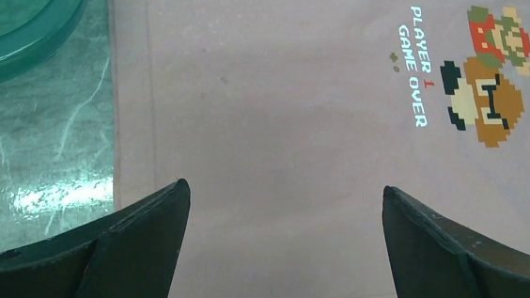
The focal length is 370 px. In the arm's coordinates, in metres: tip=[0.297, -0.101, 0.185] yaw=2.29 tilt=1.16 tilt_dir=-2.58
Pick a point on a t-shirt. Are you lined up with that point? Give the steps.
T-shirt: pixel (305, 66)
Spot straight below the gripper: (224, 218)
Gap right in the picture ≈ 0.069 m
Gap up in the picture ≈ 0.148 m
Picture right, in the arm's axes = (cos(yaw), sin(yaw)) = (cos(2.29), sin(2.29)) = (-0.659, 0.752)
Picture up, in the arm's axes = (-sin(yaw), cos(yaw)) = (-0.752, -0.659)
Move = gap right * picture right + gap up * picture up = 0.069 * (-0.659, 0.752) + 0.148 * (-0.752, -0.659) = (-0.157, -0.046) m
Target = tip + move = (0.297, -0.101) + (-0.157, -0.046) = (0.140, -0.147) m
Distance to move = sqrt((-0.157)^2 + (-0.046)^2) = 0.164 m
Lined up (within 0.02 m)? 0.164 >= 0.02, so no
